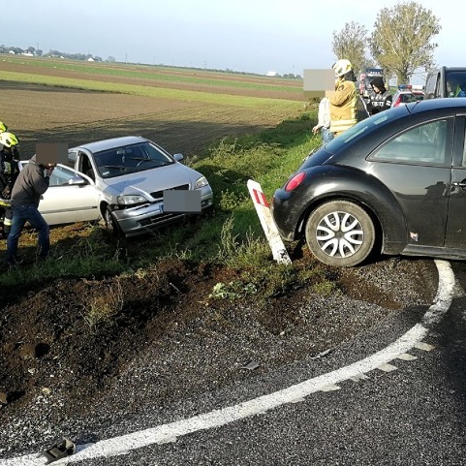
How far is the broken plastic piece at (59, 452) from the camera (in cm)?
310.0
